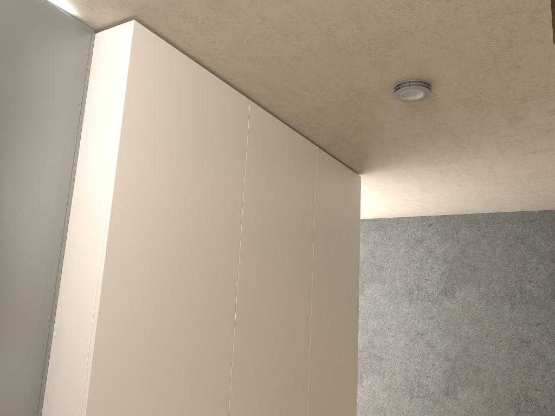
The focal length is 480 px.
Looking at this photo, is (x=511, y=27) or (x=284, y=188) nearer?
(x=511, y=27)

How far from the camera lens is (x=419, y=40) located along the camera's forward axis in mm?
1922

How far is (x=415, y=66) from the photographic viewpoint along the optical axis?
2127 mm

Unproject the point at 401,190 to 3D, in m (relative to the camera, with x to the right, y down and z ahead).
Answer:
(1.10, -0.16, 4.28)

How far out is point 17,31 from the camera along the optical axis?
1.62 metres

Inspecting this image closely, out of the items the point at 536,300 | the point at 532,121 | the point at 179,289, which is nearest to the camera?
the point at 179,289

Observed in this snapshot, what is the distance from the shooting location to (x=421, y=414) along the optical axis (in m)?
4.95

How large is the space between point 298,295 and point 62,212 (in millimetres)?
1497

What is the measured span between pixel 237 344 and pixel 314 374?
86 cm

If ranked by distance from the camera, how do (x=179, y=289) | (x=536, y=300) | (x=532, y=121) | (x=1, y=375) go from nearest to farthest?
(x=1, y=375) → (x=179, y=289) → (x=532, y=121) → (x=536, y=300)

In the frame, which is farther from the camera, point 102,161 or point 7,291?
point 102,161

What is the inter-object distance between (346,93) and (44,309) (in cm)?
166

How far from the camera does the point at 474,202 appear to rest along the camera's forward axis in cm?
458

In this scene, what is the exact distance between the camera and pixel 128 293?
1.75 meters

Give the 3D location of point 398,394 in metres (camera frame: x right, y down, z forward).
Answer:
(1.29, 1.98, 5.11)

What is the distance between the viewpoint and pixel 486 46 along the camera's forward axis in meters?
1.94

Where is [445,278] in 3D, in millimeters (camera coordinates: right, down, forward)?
(1784, 744, 5095)

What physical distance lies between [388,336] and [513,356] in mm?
1241

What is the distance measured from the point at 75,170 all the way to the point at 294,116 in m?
1.31

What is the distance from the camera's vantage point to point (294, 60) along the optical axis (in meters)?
2.13

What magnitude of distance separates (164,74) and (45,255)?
85 cm

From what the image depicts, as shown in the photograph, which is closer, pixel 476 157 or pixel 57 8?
pixel 57 8

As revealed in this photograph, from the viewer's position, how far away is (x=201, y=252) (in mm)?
2111
